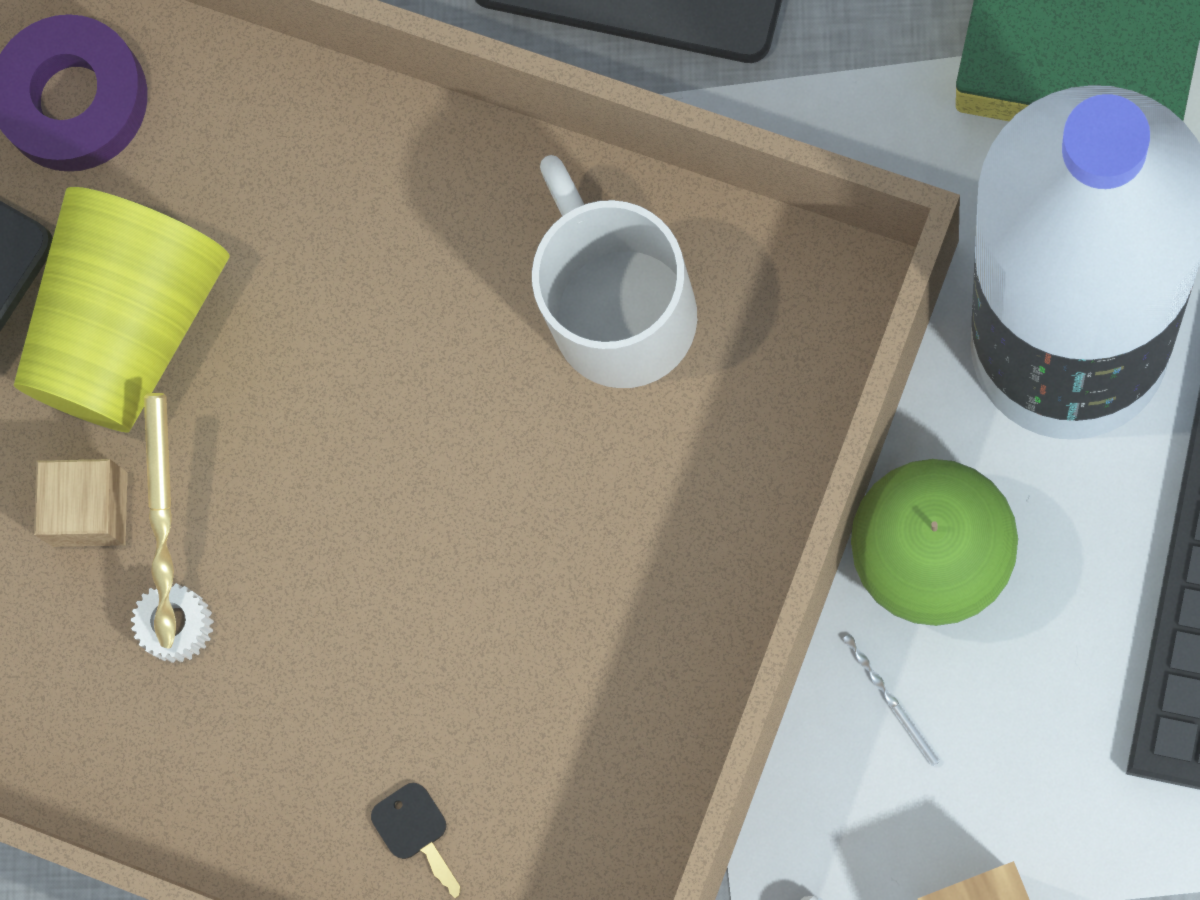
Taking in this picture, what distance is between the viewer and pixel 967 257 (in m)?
1.425

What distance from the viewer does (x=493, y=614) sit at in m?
1.412

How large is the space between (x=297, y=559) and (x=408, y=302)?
5.03 inches

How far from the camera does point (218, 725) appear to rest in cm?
141.4

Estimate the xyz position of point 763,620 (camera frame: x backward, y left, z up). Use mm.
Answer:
(-1399, -72, -75)

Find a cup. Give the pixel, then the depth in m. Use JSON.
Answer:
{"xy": [113, 306], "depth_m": 1.384}

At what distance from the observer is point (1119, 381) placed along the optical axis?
4.270ft

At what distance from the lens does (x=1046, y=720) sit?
1380 mm

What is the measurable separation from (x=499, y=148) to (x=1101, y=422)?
0.994 ft

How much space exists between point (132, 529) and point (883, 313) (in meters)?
0.353

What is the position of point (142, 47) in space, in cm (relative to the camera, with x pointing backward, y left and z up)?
(-148.3, 21.4, 18.8)

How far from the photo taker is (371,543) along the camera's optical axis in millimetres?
1424

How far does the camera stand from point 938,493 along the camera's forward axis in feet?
4.397

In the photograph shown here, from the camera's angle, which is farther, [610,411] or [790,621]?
[610,411]

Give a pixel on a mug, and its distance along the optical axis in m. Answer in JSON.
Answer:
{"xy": [612, 287], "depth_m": 1.432}

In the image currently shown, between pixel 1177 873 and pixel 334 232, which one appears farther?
pixel 334 232

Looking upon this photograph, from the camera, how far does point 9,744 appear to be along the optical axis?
142.2cm

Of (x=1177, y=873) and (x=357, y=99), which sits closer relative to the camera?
(x=1177, y=873)
